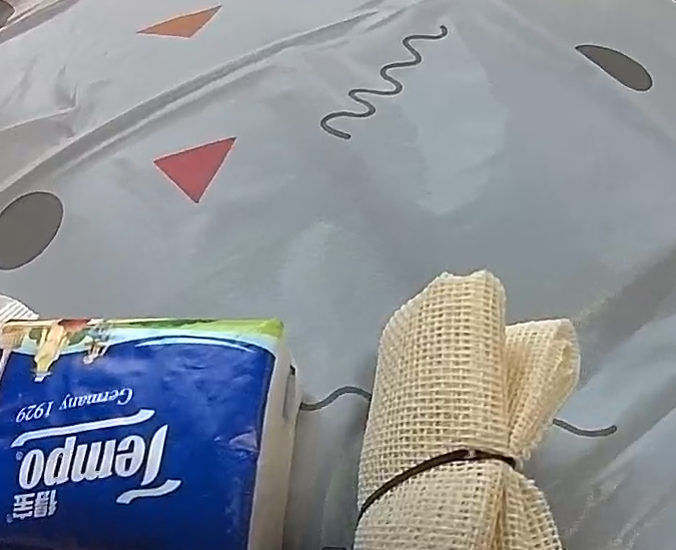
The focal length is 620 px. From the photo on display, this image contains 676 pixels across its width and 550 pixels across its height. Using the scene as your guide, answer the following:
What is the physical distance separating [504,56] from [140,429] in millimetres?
175

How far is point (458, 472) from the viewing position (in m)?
0.09

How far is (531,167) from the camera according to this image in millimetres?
176

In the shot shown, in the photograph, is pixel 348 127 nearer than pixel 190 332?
No

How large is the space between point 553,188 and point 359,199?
5.6 cm

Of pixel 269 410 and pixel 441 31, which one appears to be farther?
pixel 441 31

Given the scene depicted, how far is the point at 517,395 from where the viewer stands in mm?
105

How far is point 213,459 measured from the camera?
0.11 m

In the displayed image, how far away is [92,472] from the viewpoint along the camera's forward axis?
0.351 ft

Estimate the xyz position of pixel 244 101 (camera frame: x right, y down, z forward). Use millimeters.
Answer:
(-33, -60, 206)

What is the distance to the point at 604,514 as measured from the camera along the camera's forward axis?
115 mm

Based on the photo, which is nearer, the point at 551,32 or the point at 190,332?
the point at 190,332

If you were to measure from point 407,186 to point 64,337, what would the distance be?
10.0cm

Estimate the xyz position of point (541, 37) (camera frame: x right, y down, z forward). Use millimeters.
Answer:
(73, -94, 216)

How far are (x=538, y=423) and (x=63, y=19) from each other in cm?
28.6

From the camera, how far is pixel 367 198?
174mm

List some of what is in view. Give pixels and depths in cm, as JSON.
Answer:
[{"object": "Tempo tissue pack", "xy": [135, 455], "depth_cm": 10.8}]

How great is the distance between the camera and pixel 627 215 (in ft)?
0.53
